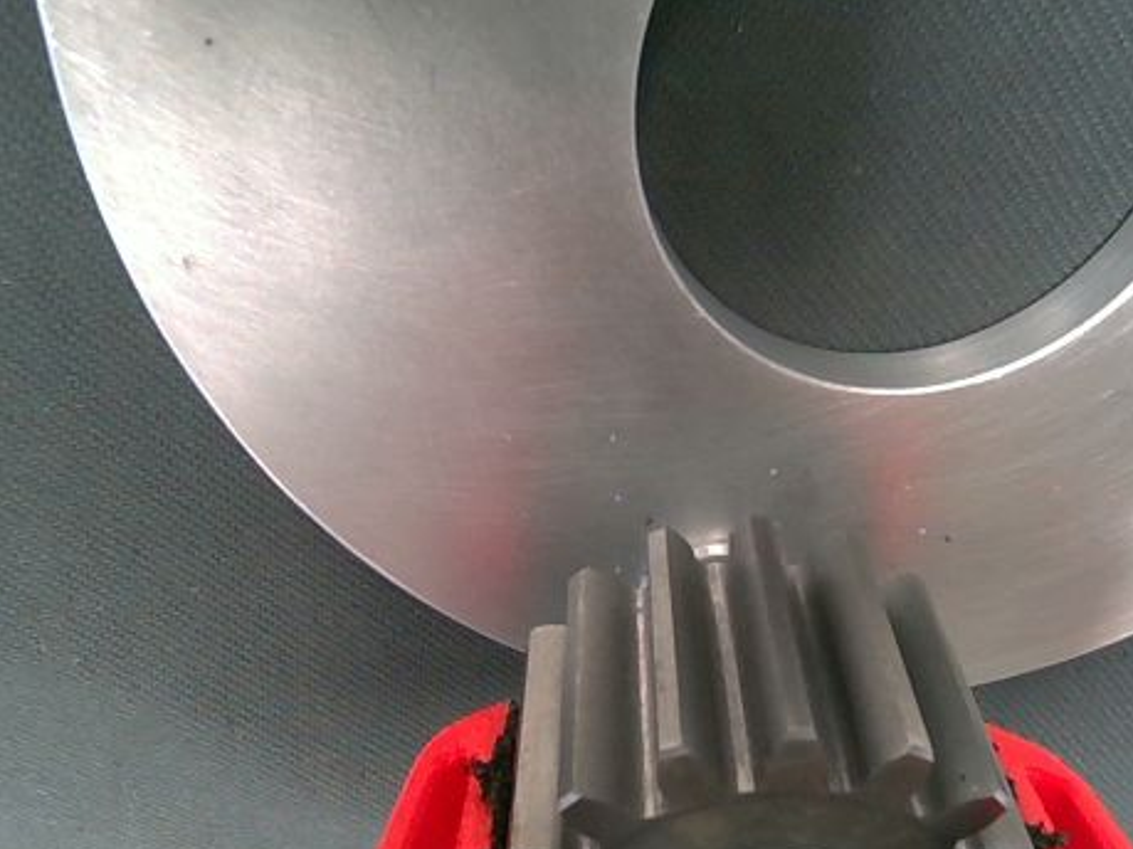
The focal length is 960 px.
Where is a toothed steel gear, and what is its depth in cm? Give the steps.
Position in the image: (768, 820)
Edge pixels: (514, 798), (990, 746)
Size in pixels = √((990 - 514)² + (798 - 746)²) = 479 px
True size ≈ 3.7 cm
Depth = focal length · true size / size in pixels = 960 · 3.7 / 479 = 7.4 cm
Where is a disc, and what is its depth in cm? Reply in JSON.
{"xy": [351, 124], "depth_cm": 7.3}
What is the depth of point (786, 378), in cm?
8.8
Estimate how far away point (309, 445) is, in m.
0.088
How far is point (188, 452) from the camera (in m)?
0.095
